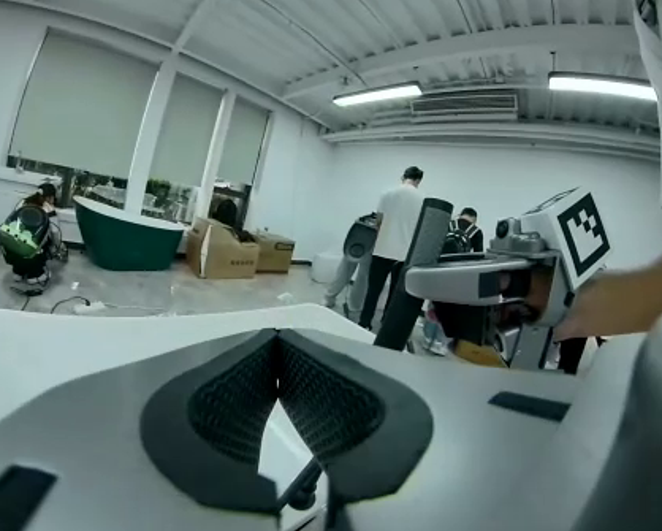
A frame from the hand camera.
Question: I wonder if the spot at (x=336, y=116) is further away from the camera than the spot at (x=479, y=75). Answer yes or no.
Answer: Yes.

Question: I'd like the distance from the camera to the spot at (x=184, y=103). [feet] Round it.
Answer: 7

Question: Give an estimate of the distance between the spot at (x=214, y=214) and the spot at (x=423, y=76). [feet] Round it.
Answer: 11

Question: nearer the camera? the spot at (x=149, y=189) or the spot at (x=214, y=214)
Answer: spot at (x=149, y=189)

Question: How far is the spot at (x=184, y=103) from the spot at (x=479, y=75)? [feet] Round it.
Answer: 12

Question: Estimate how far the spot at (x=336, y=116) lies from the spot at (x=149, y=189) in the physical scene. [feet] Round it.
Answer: 11

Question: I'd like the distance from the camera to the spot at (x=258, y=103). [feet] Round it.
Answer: 10

